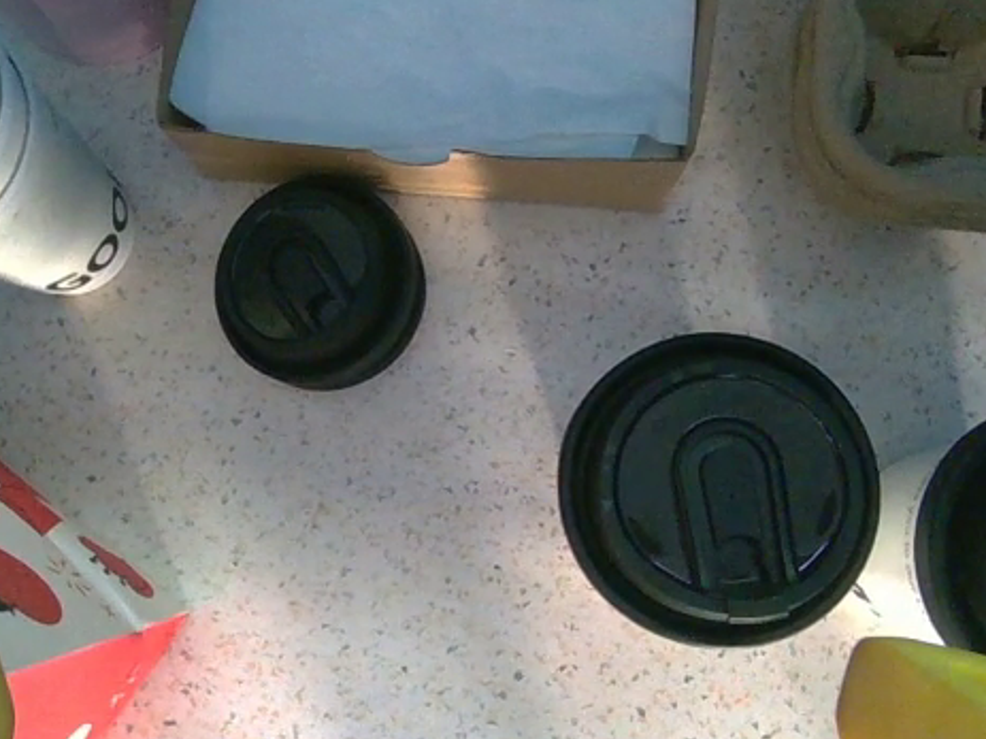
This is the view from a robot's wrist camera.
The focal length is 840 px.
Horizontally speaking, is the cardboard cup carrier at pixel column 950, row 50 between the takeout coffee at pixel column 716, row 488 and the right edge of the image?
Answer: yes
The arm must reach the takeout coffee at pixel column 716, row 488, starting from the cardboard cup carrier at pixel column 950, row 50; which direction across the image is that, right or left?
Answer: left
